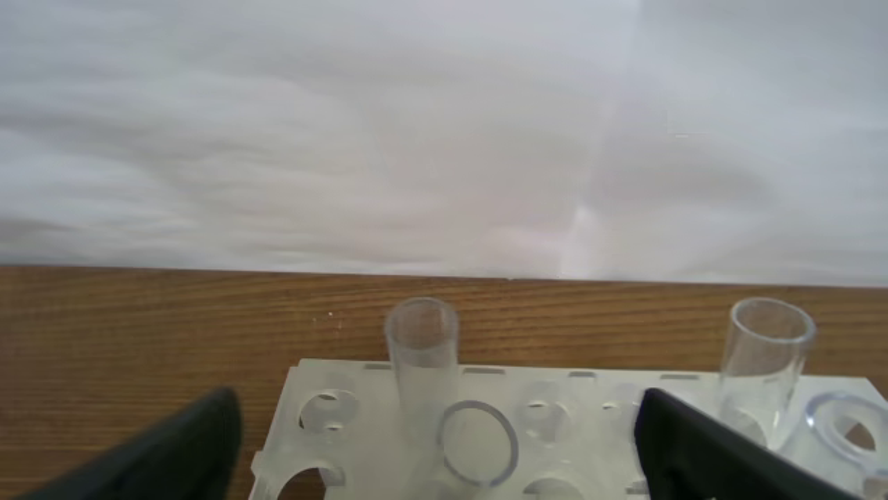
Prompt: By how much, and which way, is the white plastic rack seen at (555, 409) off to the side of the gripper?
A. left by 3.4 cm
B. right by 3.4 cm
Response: B

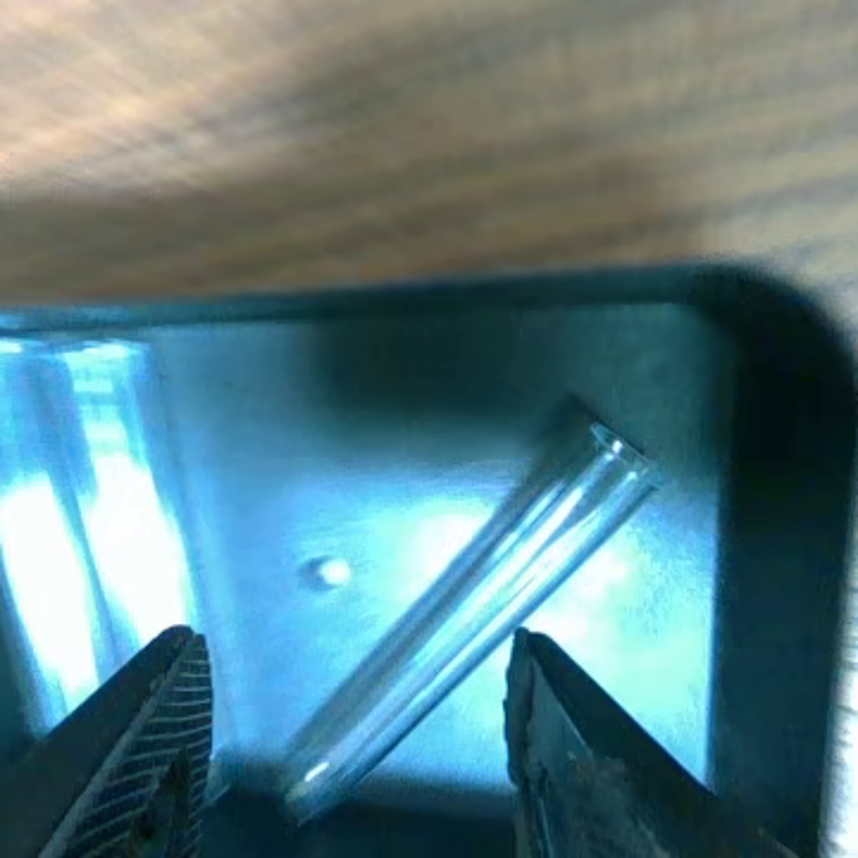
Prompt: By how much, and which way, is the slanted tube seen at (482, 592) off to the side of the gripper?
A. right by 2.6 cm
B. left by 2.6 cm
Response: A

